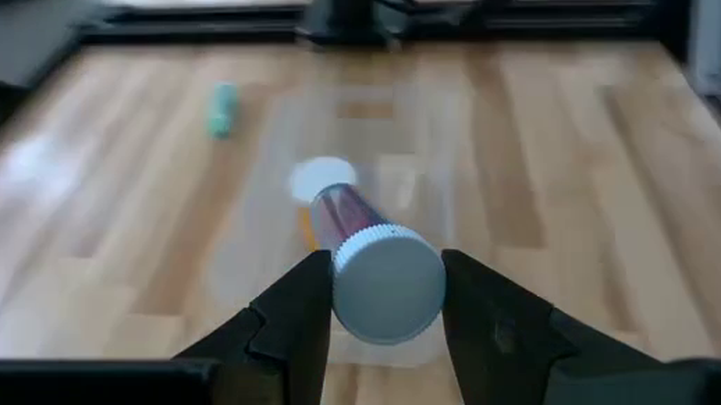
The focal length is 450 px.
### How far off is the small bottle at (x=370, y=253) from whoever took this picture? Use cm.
9.9 centimeters.

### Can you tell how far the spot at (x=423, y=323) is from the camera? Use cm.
10.4 centimeters.

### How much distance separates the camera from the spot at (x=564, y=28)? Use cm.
54.9 centimeters.

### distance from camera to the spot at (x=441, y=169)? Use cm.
41.8 centimeters.

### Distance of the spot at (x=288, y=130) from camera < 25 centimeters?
No.

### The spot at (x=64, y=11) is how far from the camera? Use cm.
272.7 centimeters.

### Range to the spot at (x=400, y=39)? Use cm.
56.5 centimeters.

